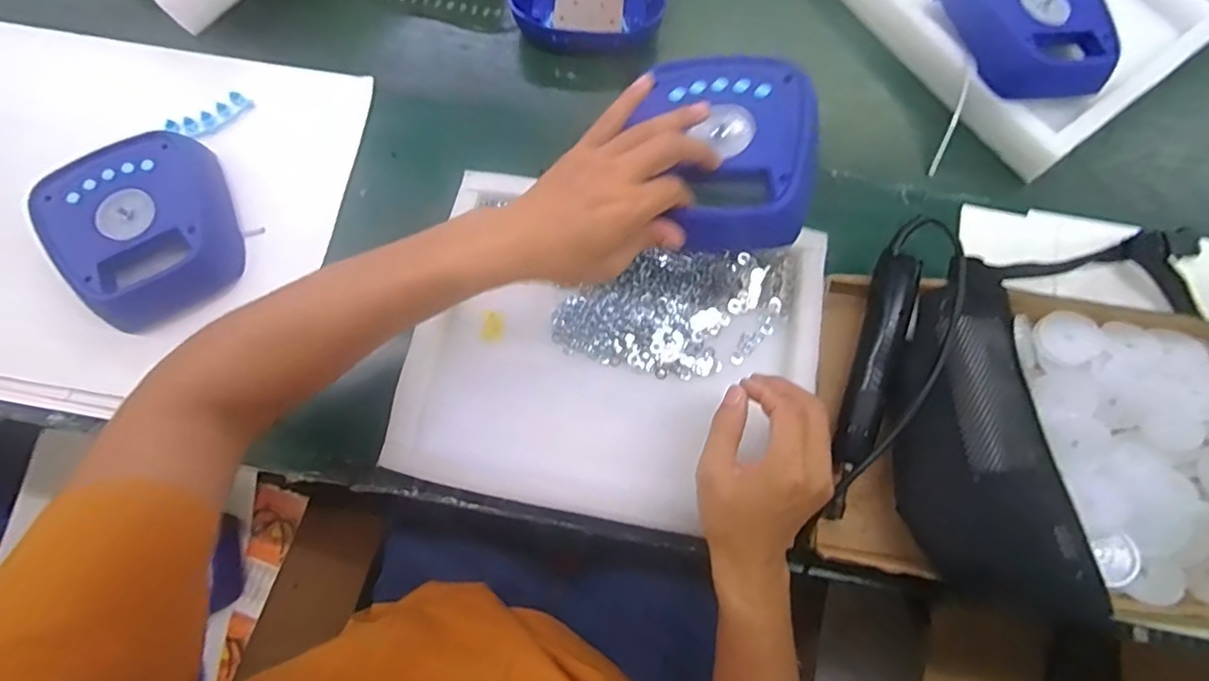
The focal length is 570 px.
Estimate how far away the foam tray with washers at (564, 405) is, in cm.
52.8
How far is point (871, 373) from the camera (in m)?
0.51
